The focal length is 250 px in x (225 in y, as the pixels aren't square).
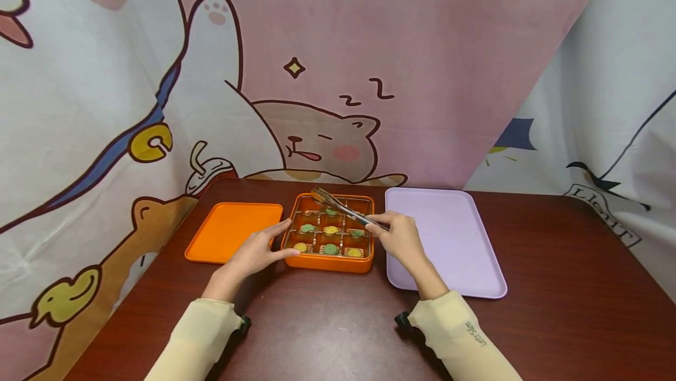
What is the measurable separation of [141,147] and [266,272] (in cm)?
36.5

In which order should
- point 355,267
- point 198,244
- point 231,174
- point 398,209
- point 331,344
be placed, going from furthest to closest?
point 231,174, point 398,209, point 198,244, point 355,267, point 331,344

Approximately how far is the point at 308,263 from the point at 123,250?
0.36 meters

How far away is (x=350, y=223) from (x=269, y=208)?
209mm

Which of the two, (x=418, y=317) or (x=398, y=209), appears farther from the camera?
(x=398, y=209)

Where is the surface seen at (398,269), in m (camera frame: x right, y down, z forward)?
(0.115, 0.167, 0.490)

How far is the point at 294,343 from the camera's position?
417mm

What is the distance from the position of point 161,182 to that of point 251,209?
0.20 m

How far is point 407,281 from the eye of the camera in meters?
0.48

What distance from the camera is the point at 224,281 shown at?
39.5cm

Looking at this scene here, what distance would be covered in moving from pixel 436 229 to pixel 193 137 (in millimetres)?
640

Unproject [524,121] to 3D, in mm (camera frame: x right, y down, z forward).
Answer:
(362, -147, 508)

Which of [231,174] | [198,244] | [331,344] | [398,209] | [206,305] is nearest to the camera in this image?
[206,305]

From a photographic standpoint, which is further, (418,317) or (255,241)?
(255,241)

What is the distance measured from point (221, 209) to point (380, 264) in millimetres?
411

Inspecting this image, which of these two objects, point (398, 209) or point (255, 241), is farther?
point (398, 209)

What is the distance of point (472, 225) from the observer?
0.60 metres

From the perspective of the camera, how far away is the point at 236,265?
417mm

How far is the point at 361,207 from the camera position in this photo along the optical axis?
0.60m

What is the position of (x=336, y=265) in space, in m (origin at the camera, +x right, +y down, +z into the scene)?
(-0.002, 0.161, 0.491)

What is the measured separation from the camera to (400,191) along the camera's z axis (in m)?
0.67

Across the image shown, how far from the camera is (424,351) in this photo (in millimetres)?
413

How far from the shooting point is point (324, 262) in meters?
0.49
